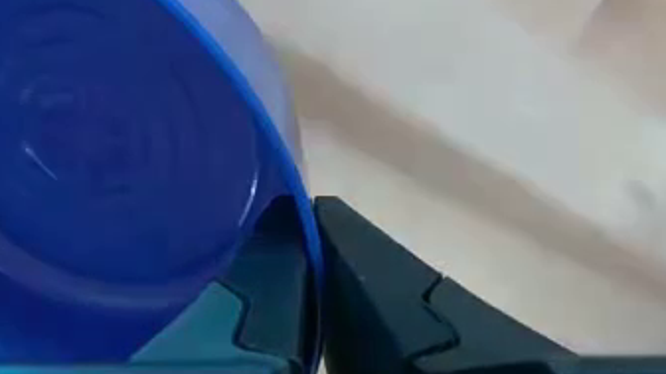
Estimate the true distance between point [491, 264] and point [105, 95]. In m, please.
0.155m

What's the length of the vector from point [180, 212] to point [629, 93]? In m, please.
0.167m

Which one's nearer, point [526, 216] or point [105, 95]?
point [105, 95]

